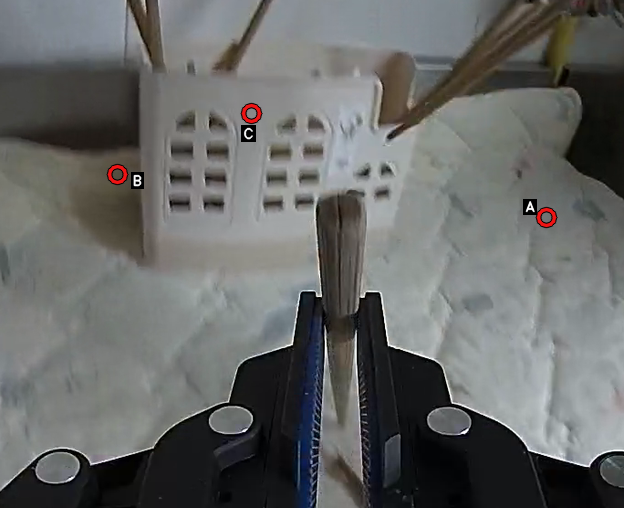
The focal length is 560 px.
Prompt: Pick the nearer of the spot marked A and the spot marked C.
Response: The spot marked C.

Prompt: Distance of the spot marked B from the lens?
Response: 38.6 centimetres.

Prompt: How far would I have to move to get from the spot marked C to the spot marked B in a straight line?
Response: 12.3 centimetres.

